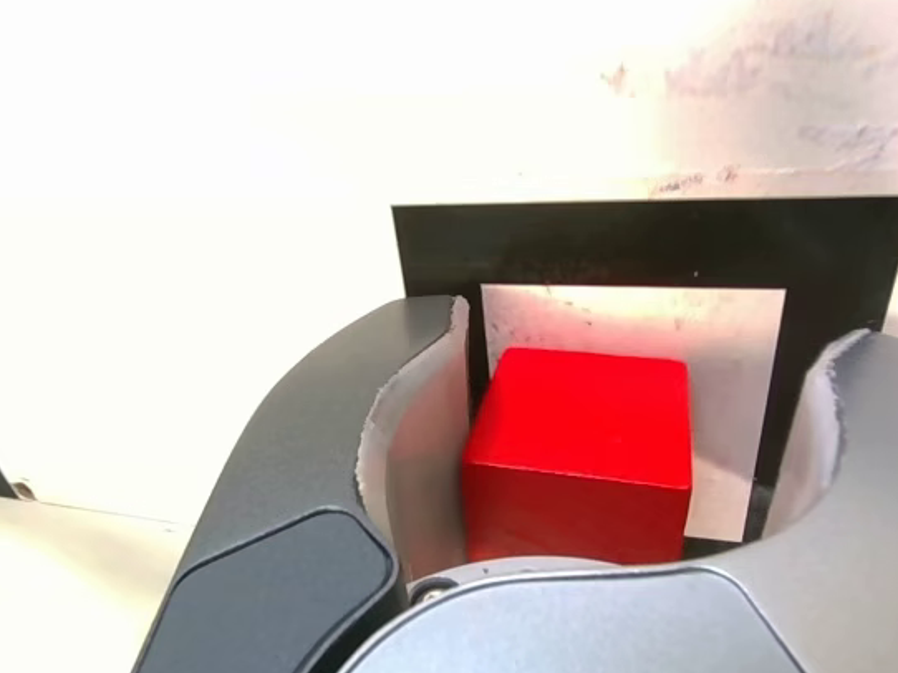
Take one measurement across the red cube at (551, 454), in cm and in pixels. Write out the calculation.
True size ≈ 4.0 cm
Endpoints: (464, 453), (690, 458)
Size in pixels = √((690 - 464)² + (458 - 453)²) = 226 px
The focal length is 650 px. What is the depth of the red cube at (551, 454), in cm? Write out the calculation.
Distance from the camera = focal length · true size / size in pixels = 650 · 4.0 / 226 = 11.5 cm
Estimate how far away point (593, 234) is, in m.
0.130
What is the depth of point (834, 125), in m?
0.109
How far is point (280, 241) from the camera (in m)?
0.150
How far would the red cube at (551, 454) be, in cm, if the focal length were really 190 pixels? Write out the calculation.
Distance from the camera = focal length · true size / size in pixels = 190 · 4.0 / 226 = 3.4 cm
